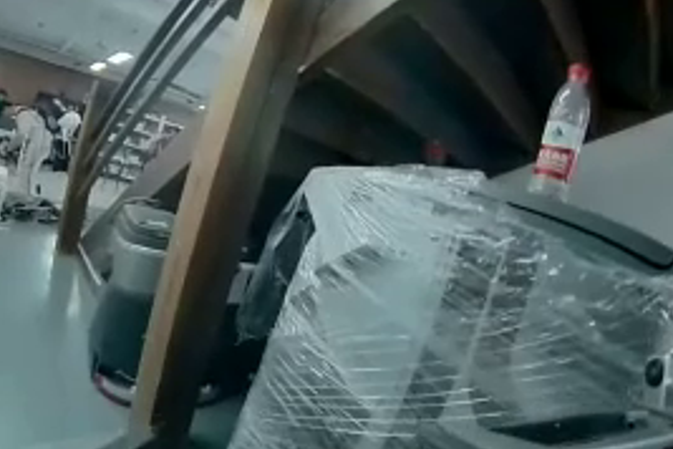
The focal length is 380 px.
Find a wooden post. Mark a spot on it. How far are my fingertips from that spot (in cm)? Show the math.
Where the fingertips would meet: pixel (310, 425), depth ≈ 11.0 cm
Wooden post: pixel (248, 104), depth ≈ 88.8 cm
Ahead = object depth - fingertip depth = 88.8 - 11.0 = 77.8 cm
Right of the fingertips ≈ -9.5 cm
Down from the fingertips ≈ -40.9 cm
Distance = √(ahead² + right² + down²) = √(77.8² + (-9.5)² + (-40.9)²) = 88.4 cm
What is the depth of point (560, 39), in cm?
80.7
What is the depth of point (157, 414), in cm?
102.5
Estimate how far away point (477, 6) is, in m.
0.84
